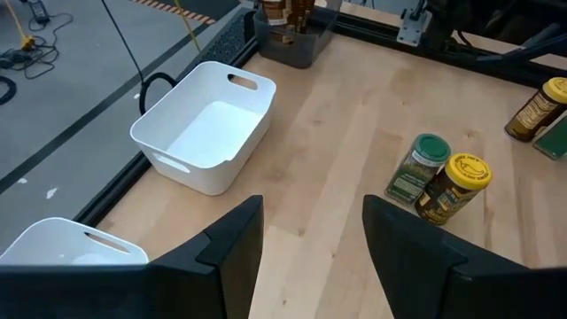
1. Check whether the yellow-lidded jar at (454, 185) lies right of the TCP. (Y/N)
Y.
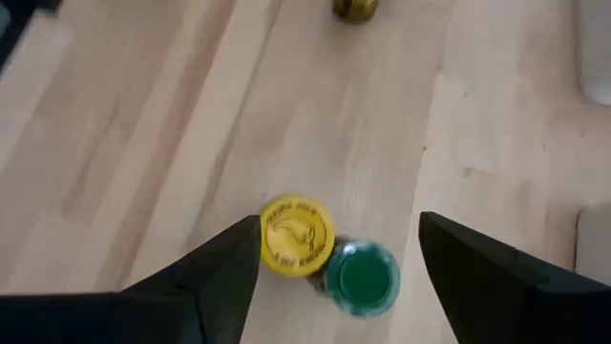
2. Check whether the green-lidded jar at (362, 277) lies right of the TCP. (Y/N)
Y.
